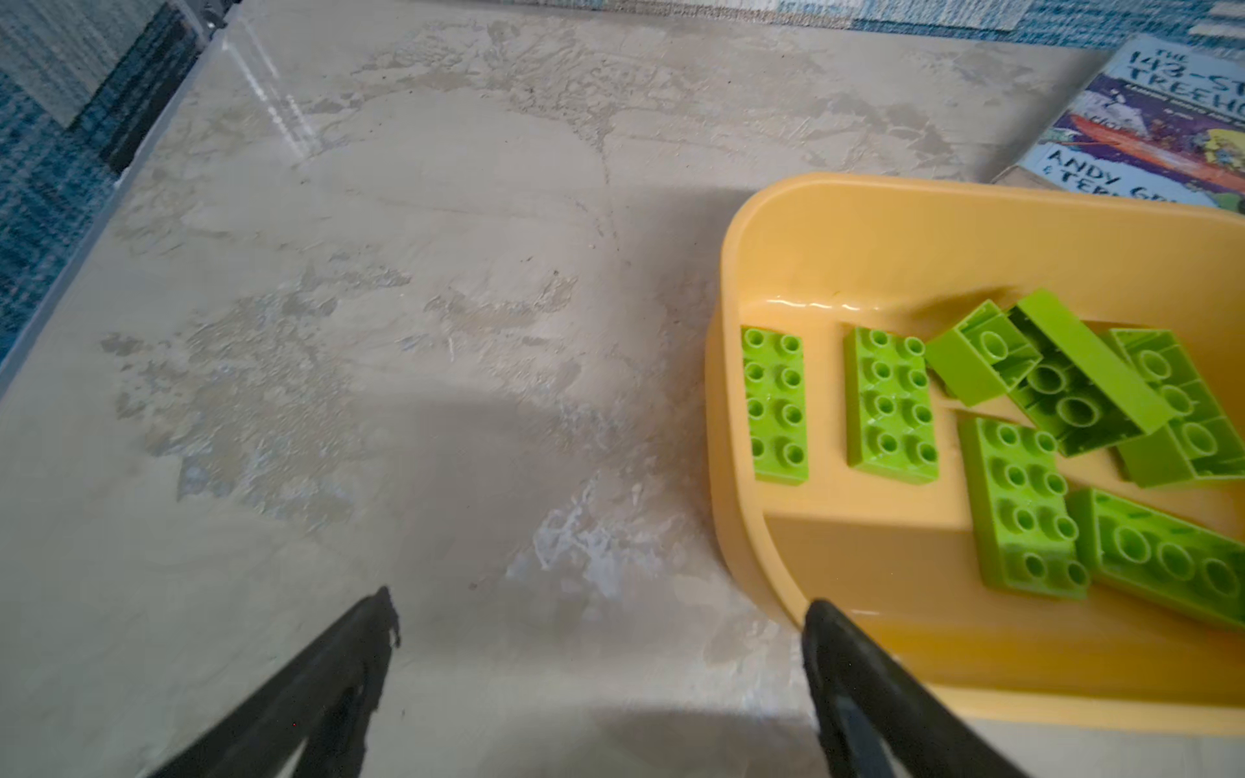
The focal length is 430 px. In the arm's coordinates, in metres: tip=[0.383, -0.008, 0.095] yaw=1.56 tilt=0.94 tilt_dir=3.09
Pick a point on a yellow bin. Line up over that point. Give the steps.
Yellow bin: at (816, 308)
Where the gripper would land: (594, 621)
Error right in the image: about 0.106 m
Error up in the image: about 0.127 m
Image right, in the arm's axes = (cos(yaw), sin(yaw)) = (cos(1.56), sin(1.56)) = (0.011, 1.000)
Image up, in the arm's axes = (-sin(yaw), cos(yaw)) = (-1.000, 0.011)
Move = error right * image right + error up * image up = 0.106 * (0.011, 1.000) + 0.127 * (-1.000, 0.011) = (-0.126, 0.107) m
New position = tip + move = (0.383, -0.008) + (-0.126, 0.107) = (0.257, 0.099) m
Distance to move = sqrt((-0.126)^2 + 0.107^2) = 0.165 m
Lined up before moving (within 0.02 m)? 0.165 >= 0.02, so no
